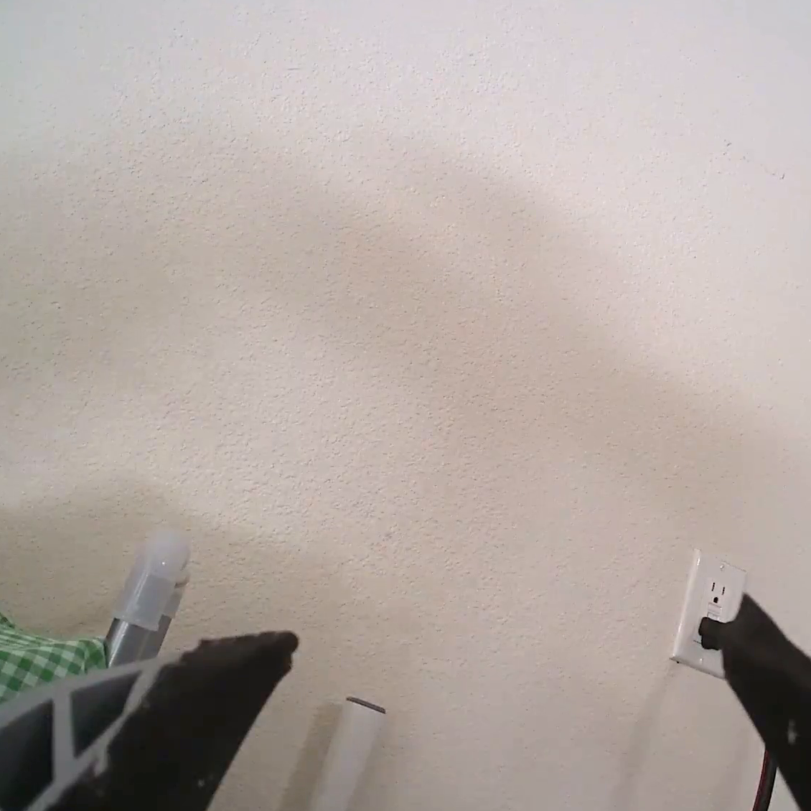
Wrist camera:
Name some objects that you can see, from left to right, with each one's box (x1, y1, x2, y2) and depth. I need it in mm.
white handled metal pole: [106, 530, 189, 665]; 224 mm
white electrical outlet: [670, 551, 746, 678]; 695 mm

